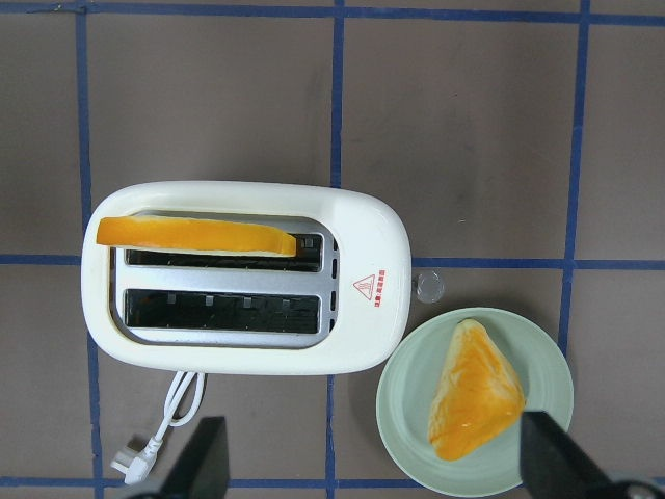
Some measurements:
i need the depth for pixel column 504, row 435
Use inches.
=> 20.0 in
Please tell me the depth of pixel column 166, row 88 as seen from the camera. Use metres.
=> 0.465 m
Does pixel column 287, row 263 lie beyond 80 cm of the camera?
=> No
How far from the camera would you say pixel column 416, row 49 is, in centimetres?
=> 46.7 cm
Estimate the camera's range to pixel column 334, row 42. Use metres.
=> 0.464 m
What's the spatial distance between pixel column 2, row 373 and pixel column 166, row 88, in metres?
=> 0.339 m
